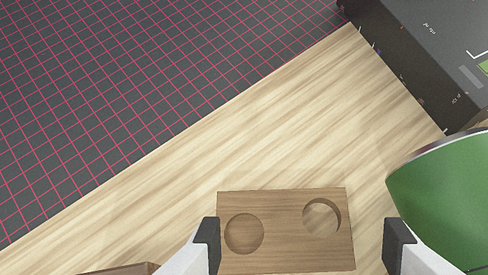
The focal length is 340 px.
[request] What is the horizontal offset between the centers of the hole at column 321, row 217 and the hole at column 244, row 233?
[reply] 0.05 m
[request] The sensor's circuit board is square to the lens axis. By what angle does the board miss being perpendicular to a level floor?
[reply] 65 degrees
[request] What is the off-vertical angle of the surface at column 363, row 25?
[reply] 0 degrees
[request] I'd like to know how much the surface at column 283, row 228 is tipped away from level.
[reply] 0 degrees
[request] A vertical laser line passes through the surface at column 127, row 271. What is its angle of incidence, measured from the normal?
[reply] 1 degree
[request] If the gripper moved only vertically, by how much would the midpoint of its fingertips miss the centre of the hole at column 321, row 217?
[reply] 0.03 m
